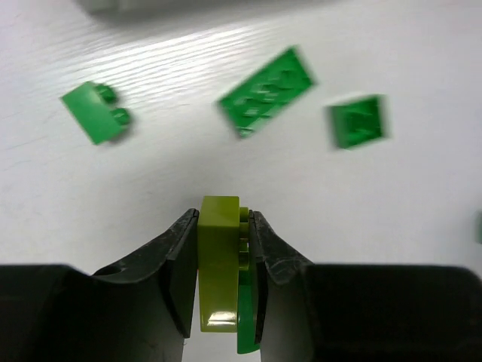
The answer for where the yellow-green lego at (218, 222) is vertically in the image relative to the square green brick at (357, 120) is down.
In this photo, the way the yellow-green lego at (218, 222) must go, left or right, to reach the square green brick at (357, 120) is right.
Pushing the square green brick at (357, 120) to the yellow-green lego at (218, 222) moves it, in depth from the camera, closer
